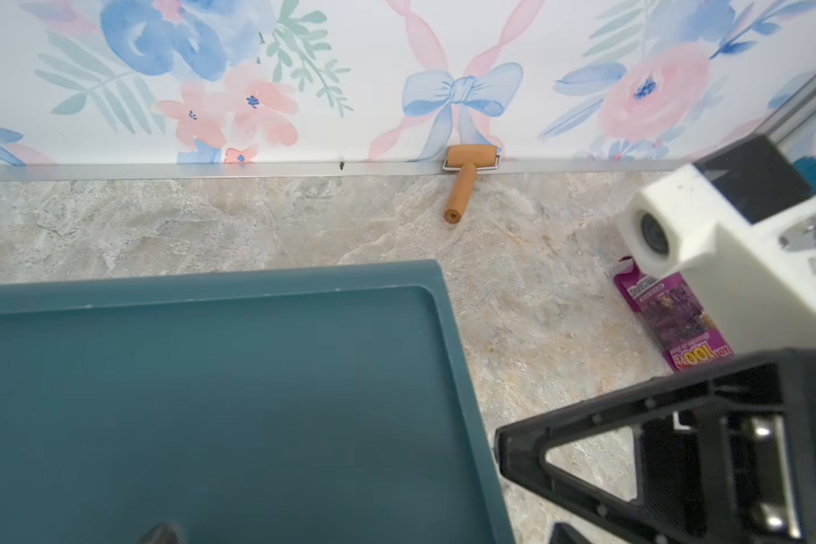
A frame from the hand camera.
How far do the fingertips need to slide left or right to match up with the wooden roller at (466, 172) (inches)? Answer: Right 4.9 in
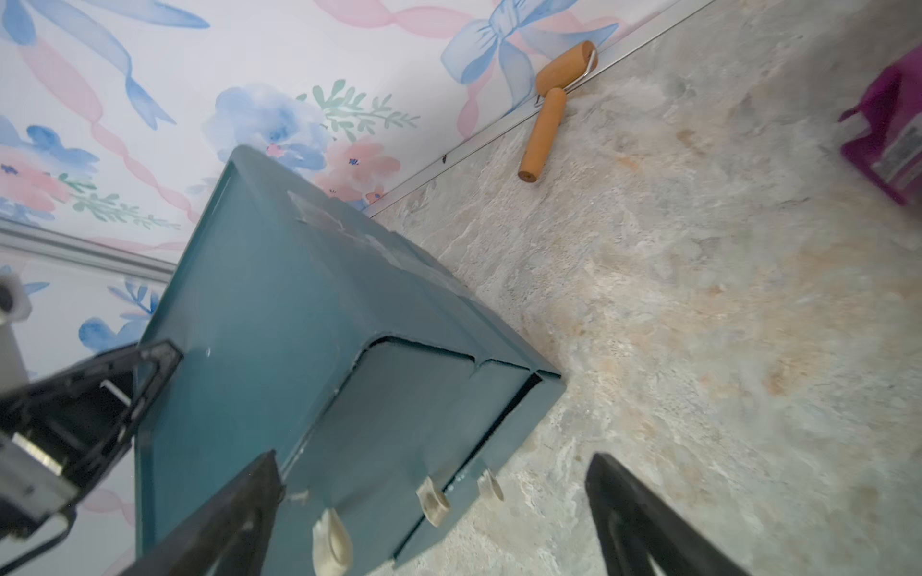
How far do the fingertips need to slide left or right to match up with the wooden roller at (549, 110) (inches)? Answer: Right 4.3 in
